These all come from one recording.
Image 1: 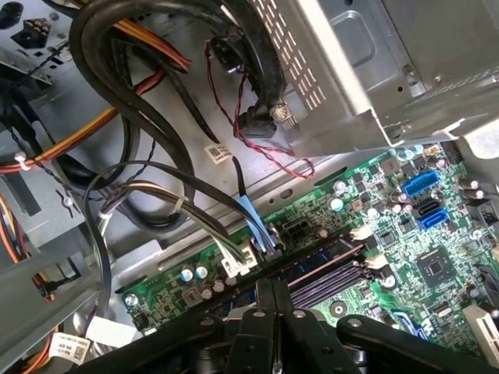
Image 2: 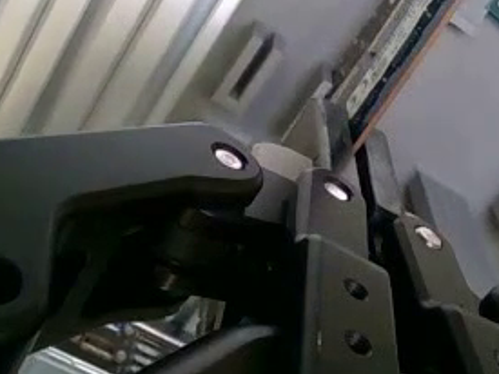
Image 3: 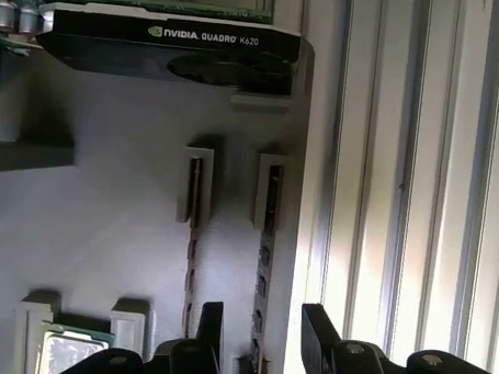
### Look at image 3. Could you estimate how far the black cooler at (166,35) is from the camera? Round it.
I'd say 14 cm.

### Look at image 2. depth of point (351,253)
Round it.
10 cm, roughly.

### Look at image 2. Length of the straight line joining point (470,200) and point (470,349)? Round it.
Around 28 cm.

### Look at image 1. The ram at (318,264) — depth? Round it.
18 cm.

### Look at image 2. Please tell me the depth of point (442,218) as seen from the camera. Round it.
It's roughly 32 cm from the lens.

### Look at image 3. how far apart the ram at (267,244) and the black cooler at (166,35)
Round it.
11 cm or so.

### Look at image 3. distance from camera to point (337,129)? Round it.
Somewhere near 22 cm.

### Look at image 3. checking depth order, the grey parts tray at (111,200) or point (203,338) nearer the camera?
Point (203,338) sits closer.

